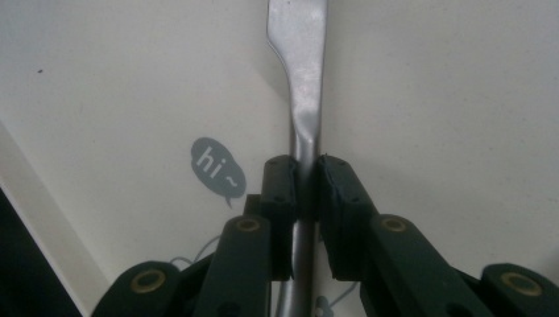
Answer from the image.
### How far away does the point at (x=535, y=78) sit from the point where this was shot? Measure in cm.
10.4 cm

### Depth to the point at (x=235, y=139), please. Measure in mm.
128 mm

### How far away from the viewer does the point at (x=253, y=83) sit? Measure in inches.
5.0 in

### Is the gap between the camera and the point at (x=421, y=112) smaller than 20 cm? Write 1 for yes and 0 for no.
1

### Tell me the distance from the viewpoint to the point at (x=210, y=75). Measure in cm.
13.2 cm

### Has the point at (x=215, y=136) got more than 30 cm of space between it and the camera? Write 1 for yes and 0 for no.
0

